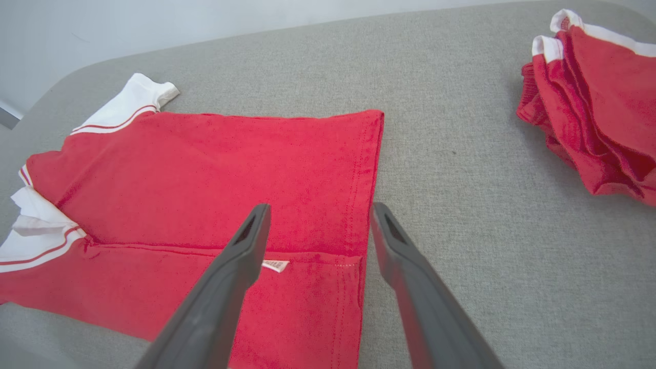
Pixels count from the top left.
**Let me know the depth of point (337,252).**
Estimated at 18.6 centimeters.

**Assess if point (527,281) is at a larger distance from the camera than point (421,136). Write 1 for yes and 0 for no.**
0

**how about point (595,352), is it farther than 34 centimeters from the camera
Write 1 for yes and 0 for no.**
0

**How far away from the viewer does point (61,254) sit?**
Maybe 23.7 centimeters.

